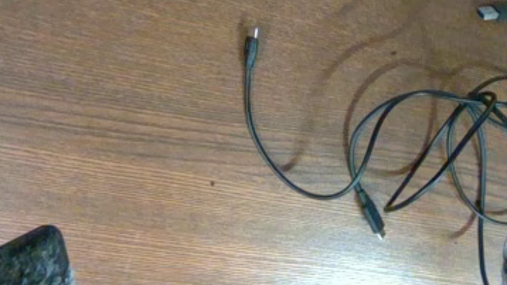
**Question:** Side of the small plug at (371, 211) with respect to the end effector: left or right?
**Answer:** Right

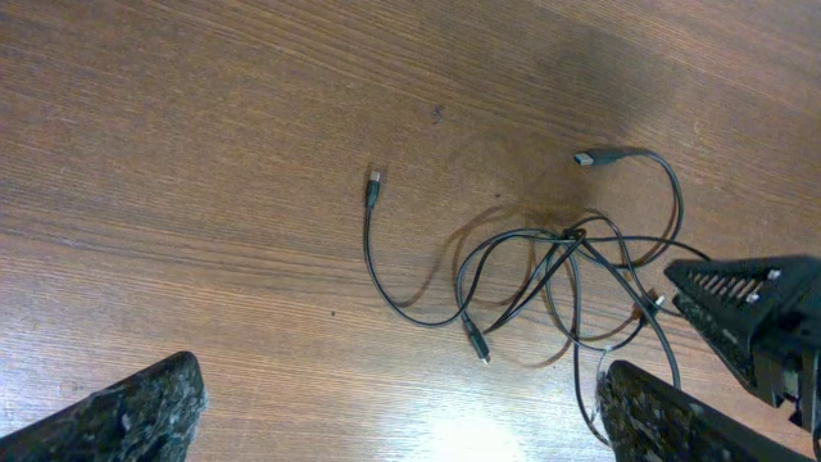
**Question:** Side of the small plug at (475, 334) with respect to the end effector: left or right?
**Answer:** Right

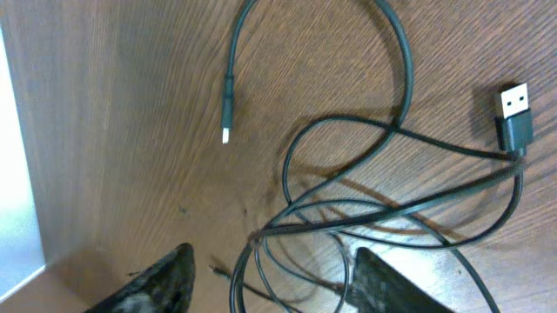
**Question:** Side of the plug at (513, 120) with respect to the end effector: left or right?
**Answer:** Right

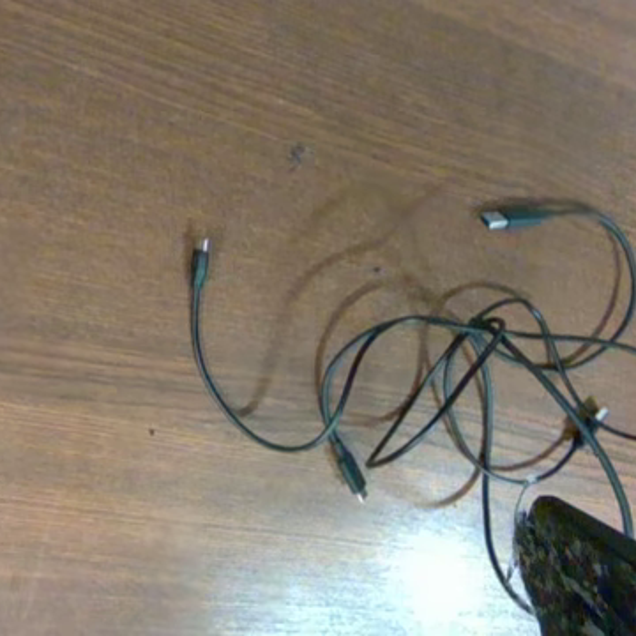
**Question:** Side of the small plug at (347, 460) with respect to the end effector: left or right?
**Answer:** Right

